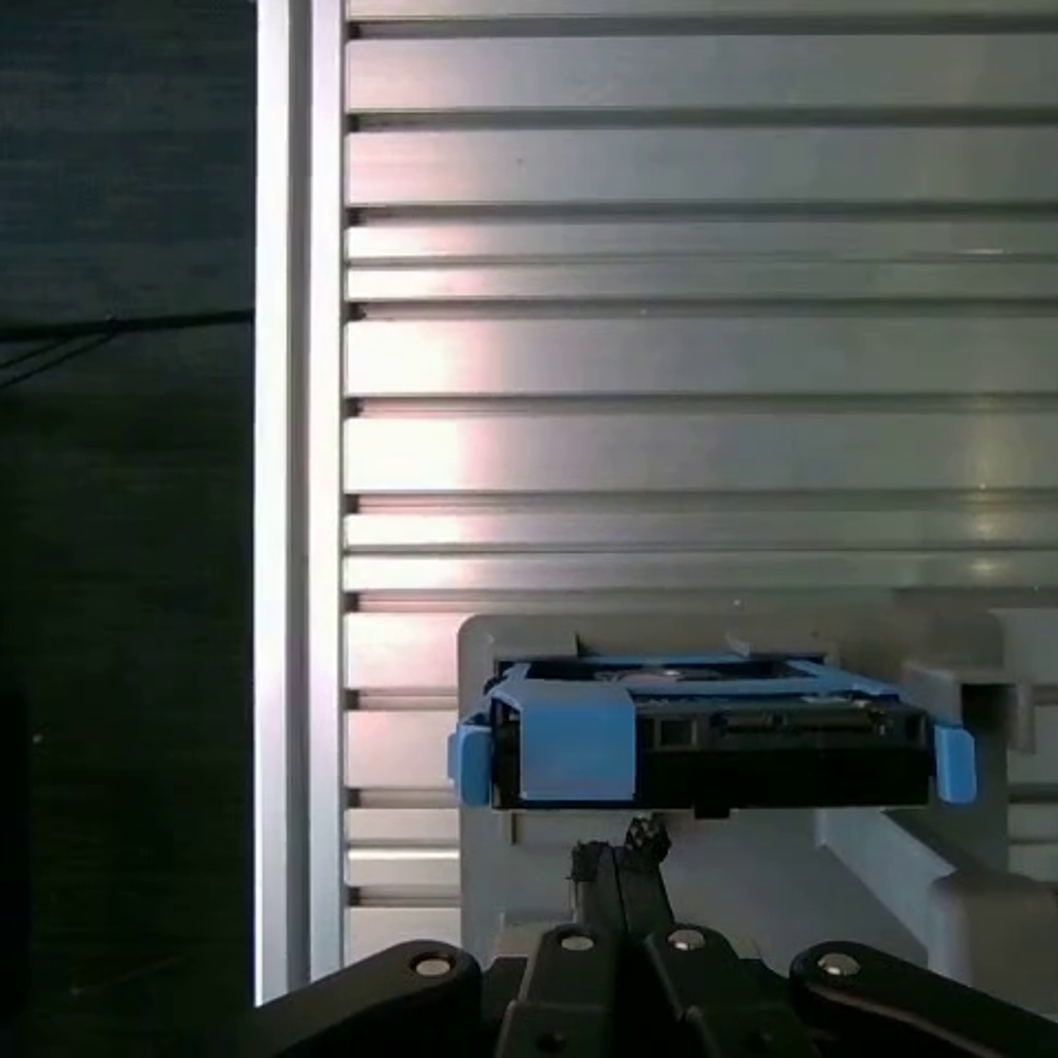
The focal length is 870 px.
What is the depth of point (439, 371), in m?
0.359
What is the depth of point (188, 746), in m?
1.182
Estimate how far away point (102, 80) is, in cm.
122.7
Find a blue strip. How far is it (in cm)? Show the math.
Location: (955, 765)
Edge pixels: (953, 727), (958, 804)
Apparent size = sqrt((958 - 953)^2 + (804 - 727)^2) = 77 px
Physical size ≈ 1.7 cm
Distance from the camera = focal length * physical size / apparent size = 870 * 1.7 / 77 = 19.2 cm
